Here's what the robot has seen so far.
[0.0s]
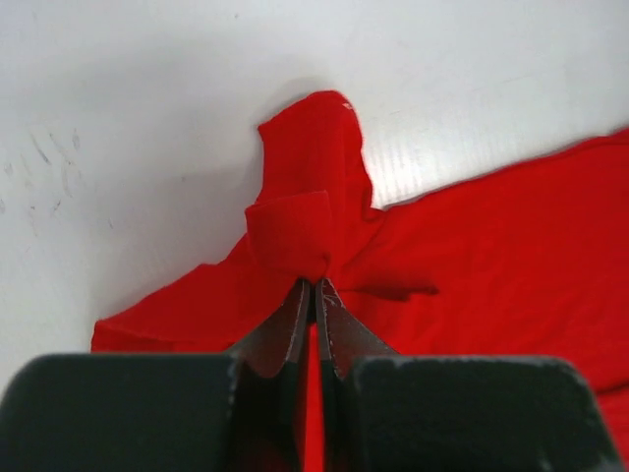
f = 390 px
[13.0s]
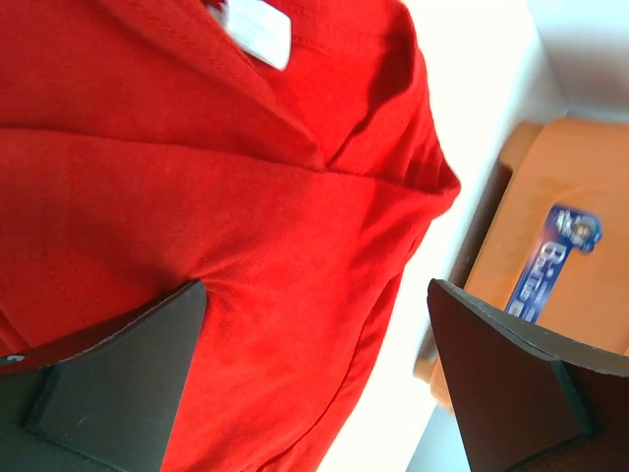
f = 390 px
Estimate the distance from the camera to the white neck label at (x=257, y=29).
Close to 12.5 centimetres.
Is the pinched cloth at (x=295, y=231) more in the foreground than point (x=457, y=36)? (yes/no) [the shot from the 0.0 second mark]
Yes.
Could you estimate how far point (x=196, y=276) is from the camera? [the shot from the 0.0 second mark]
Estimated at 23.3 centimetres.
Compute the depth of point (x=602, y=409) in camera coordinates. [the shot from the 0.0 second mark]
28.6 centimetres.
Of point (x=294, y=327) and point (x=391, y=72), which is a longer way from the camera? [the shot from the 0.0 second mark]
Farther: point (x=391, y=72)
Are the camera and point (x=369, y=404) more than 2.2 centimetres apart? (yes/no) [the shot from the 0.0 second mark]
Yes.
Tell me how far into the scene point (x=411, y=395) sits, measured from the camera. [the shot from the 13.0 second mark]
Close to 46.4 centimetres.
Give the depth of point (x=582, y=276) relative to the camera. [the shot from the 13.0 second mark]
34.0 centimetres, roughly.
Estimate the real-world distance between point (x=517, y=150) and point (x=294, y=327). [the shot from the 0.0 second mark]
Close to 22.4 centimetres.
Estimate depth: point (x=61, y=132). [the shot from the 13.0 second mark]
Roughly 9.7 centimetres.
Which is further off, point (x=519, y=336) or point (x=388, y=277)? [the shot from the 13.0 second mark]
Point (x=388, y=277) lies farther out.
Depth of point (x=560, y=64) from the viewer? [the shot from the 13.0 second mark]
Looks like 37.3 centimetres.
